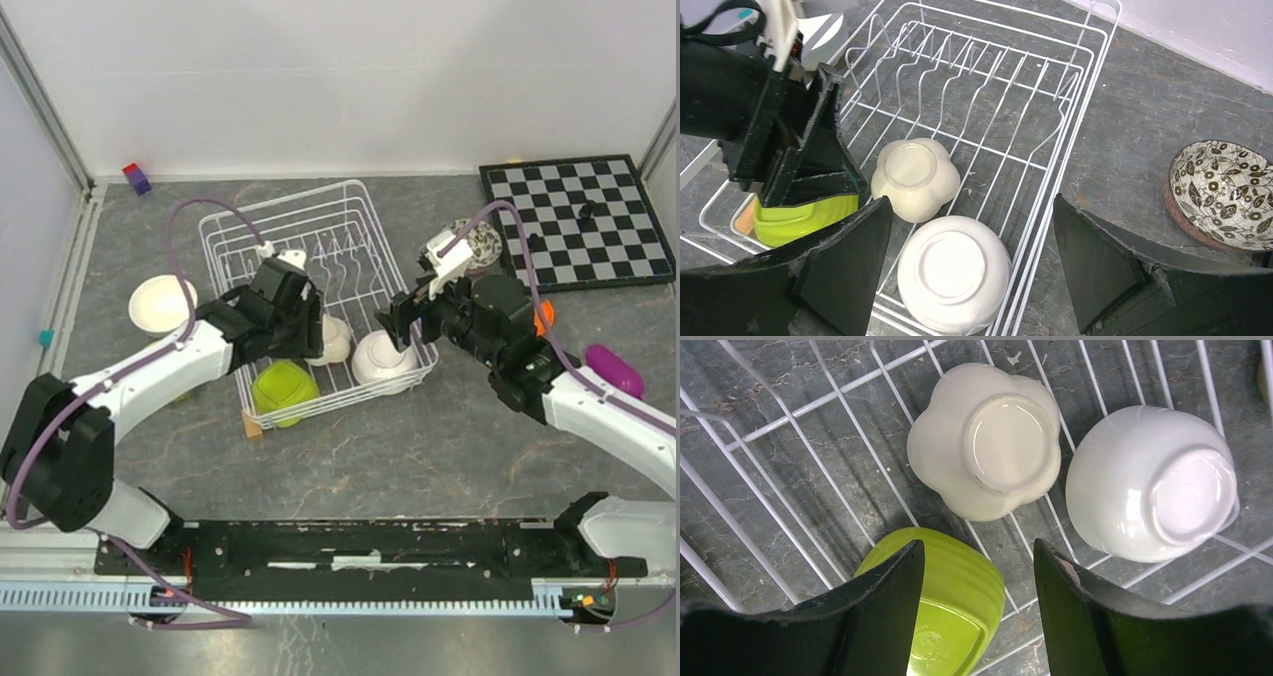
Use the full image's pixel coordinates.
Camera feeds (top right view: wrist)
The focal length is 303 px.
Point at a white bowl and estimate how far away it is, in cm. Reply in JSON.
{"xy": [954, 280], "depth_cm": 24.7}
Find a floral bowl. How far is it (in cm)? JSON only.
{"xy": [1221, 188], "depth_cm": 33.7}
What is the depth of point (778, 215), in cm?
28.3
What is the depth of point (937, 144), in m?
0.33
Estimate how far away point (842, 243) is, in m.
0.09
